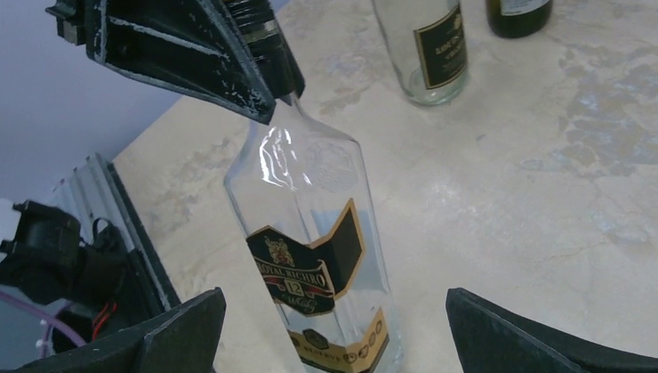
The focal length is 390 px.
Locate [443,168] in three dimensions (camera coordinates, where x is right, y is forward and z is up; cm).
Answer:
(12.2, 40.8, 1.9)

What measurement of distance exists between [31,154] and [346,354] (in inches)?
25.90

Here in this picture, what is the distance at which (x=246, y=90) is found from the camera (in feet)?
0.621

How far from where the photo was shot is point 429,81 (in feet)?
1.364

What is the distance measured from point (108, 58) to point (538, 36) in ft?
1.480

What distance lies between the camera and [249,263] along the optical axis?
0.449 meters

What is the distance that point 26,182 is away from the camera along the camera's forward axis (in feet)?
2.157

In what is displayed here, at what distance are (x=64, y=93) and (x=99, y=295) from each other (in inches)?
13.59

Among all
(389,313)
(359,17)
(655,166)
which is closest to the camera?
(389,313)

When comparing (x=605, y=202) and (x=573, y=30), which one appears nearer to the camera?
(x=605, y=202)

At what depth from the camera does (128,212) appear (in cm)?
58.5

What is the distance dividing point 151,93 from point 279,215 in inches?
23.24

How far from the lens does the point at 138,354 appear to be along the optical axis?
0.082 meters

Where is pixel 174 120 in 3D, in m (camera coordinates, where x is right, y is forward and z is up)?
(-0.260, 0.662, 0.111)

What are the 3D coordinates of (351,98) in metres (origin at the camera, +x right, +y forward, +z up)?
(0.031, 0.518, 0.117)

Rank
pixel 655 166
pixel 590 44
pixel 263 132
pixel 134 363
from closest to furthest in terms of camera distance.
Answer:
pixel 134 363
pixel 263 132
pixel 655 166
pixel 590 44

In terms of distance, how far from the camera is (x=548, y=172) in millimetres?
359

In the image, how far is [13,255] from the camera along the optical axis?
0.373 m

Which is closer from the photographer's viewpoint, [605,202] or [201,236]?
[605,202]

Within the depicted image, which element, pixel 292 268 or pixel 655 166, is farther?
pixel 655 166

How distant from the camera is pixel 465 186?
0.387m

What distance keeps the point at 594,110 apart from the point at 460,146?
0.132m

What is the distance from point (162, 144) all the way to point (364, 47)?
35.9cm
